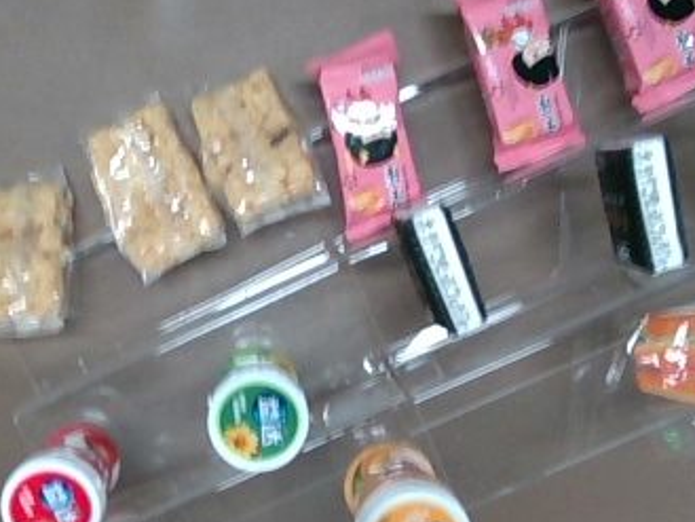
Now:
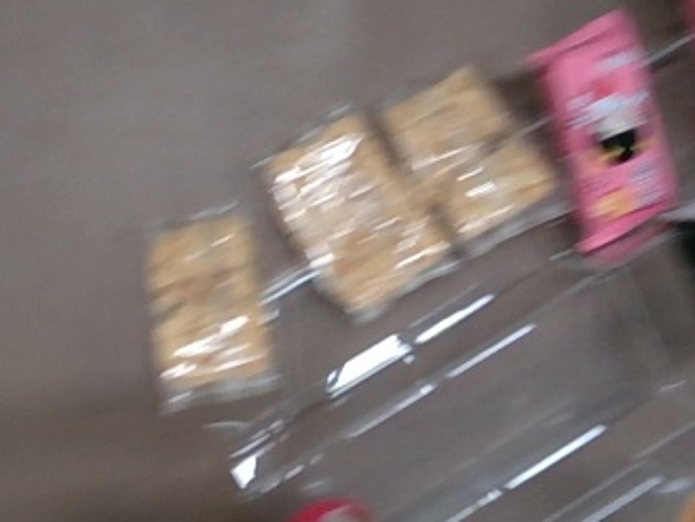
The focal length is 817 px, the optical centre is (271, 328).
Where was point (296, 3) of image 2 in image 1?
[127, 0]
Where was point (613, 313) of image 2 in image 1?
[392, 300]
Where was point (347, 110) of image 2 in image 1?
[159, 99]
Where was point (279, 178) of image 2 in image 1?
[99, 152]
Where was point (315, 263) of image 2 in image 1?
[117, 228]
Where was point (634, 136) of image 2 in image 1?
[388, 143]
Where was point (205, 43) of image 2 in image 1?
[45, 29]
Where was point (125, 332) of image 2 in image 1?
out of view
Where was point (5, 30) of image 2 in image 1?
out of view
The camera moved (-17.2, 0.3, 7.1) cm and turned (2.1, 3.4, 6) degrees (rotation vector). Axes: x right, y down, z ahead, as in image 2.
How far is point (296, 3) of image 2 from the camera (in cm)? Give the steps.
In image 1: (127, 0)
Lens distortion: small
Corrected for the turn = (127, 0) rotated by (-2.1, -3.4, -6) degrees = (47, 49)
Parallax in x = 47 - 296 = -249 px
Pixels from centre = 47 - 271 = -224 px
Depth = (focal length * move right - pixels from centre * move ahead) / parallax = (817 * (-17.2) - (-224) * 7.1) / (-249) = (-14052.4 - (-1590.4)) / (-249) = -12462 / (-249) = 50.0 cm
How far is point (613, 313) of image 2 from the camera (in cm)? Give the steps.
In image 1: (392, 300)
Lens distortion: small
Corrected for the turn = (392, 300) rotated by (-2.1, -3.4, -6) degrees = (341, 320)
Parallax in x = 341 - 613 = -272 px
Pixels from centre = 341 - 271 = 70 px
Depth = (focal length * move right - pixels from centre * move ahead) / parallax = (817 * (-17.2) - 70 * 7.1) / (-272) = (-14052.4 - 497) / (-272) = -14549.4 / (-272) = 53.5 cm
